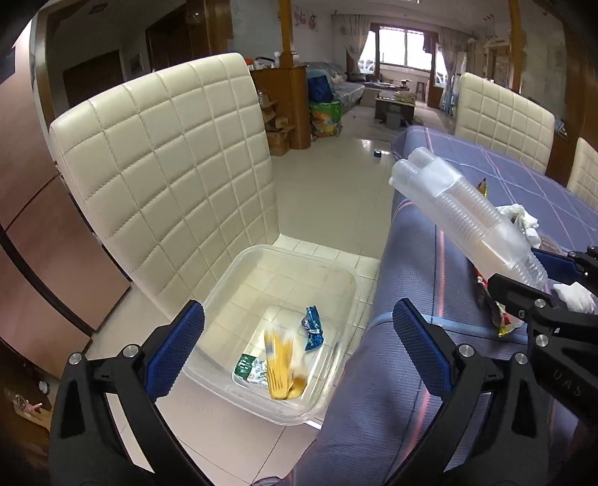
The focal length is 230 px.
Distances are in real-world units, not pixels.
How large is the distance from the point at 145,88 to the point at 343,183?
5.311 ft

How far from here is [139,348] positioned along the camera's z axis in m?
0.063

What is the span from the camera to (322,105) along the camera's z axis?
2.217 metres

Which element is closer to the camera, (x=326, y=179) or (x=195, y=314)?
(x=195, y=314)

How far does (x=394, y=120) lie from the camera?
266.5 centimetres

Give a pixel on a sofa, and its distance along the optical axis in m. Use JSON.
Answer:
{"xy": [348, 90], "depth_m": 3.276}

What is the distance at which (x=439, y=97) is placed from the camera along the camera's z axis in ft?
12.685

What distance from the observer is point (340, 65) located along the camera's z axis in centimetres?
442.5

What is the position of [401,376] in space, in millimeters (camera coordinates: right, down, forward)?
(69, 91, 123)

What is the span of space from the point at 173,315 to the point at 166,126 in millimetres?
328

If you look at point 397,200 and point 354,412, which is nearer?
point 354,412

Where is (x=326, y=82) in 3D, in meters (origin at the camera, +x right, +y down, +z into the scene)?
(0.321, -1.817, 2.199)

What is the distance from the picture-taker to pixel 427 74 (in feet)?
12.467

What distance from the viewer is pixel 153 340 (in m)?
0.070

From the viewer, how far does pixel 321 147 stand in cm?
224.4

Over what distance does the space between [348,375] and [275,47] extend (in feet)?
8.362

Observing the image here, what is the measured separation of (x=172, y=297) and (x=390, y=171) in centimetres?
194.6

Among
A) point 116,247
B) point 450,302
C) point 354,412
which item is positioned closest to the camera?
point 354,412
